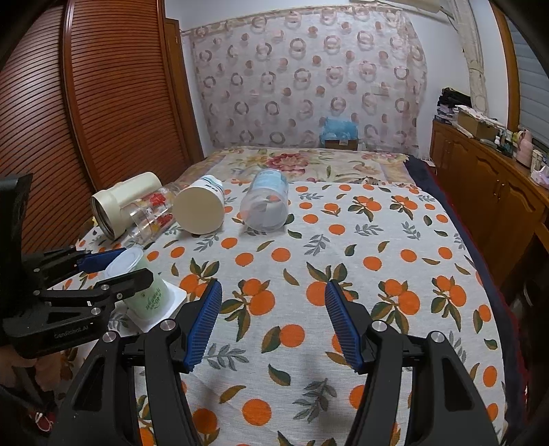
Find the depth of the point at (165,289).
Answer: 18.9 centimetres
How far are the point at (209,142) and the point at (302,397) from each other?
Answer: 252.6 centimetres
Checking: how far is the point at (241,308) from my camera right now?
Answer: 18.5 centimetres
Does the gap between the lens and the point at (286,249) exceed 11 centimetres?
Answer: yes
